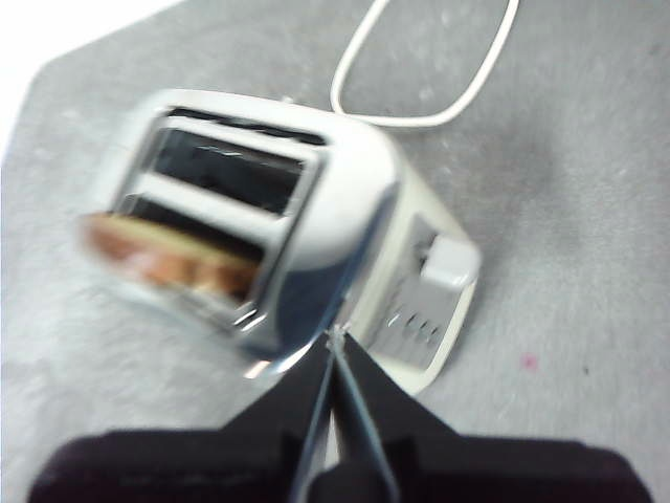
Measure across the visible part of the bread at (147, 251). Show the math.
Real size ≈ 9.5 cm
Endpoints: (83, 227), (249, 289)
Size in the image = sqrt((249 - 83)^2 + (289 - 227)^2) = 177 px
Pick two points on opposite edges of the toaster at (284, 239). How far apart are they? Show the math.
Real size ≈ 15.2 cm
Endpoints: (254, 376), (313, 109)
Size in the image = sqrt((313 - 254)^2 + (376 - 109)^2) = 273 px
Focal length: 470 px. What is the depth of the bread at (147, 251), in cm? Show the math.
Distance from the camera = focal length * real size / size in the image = 470 * 9.5 / 177 = 25.2 cm
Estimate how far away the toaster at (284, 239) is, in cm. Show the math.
Distance from the camera = focal length * real size / size in the image = 470 * 15.2 / 273 = 26.2 cm
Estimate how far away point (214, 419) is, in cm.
47.1
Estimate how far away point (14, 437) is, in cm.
62.2
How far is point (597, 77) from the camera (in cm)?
38.9
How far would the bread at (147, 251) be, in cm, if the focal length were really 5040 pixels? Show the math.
Distance from the camera = focal length * real size / size in the image = 5040 * 9.5 / 177 = 270.5 cm
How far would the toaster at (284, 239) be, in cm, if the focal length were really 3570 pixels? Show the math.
Distance from the camera = focal length * real size / size in the image = 3570 * 15.2 / 273 = 198.8 cm
